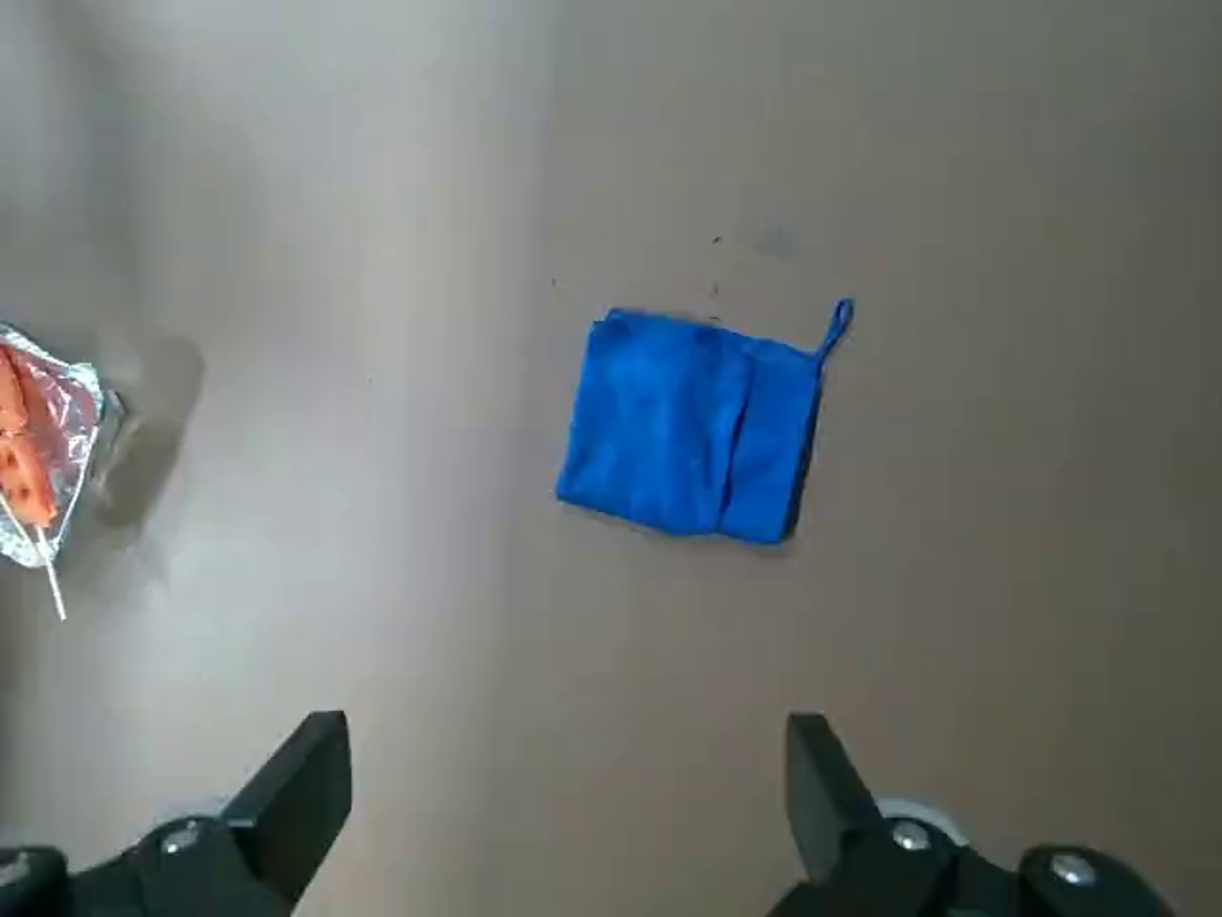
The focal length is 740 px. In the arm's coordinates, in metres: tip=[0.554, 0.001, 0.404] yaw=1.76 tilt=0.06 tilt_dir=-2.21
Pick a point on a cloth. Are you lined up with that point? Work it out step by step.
Cloth: pixel (694, 415)
Spot straight below the gripper: (623, 497)
Offset right in the image ~ 0.050 m
Offset up in the image ~ 0.060 m
Image right, in the arm's axes = (cos(yaw), sin(yaw)) = (cos(1.76), sin(1.76)) = (-0.188, 0.982)
Image up, in the arm's axes = (-sin(yaw), cos(yaw)) = (-0.982, -0.188)
Move = offset right * image right + offset up * image up = 0.050 * (-0.188, 0.982) + 0.060 * (-0.982, -0.188) = (-0.068, 0.038) m
New position = tip + move = (0.554, 0.001) + (-0.068, 0.038) = (0.486, 0.039) m
Length of the move = sqrt((-0.068)**2 + 0.038**2) = 0.078 m
Lined up (within 0.02 m)? 0.078 >= 0.02, so no
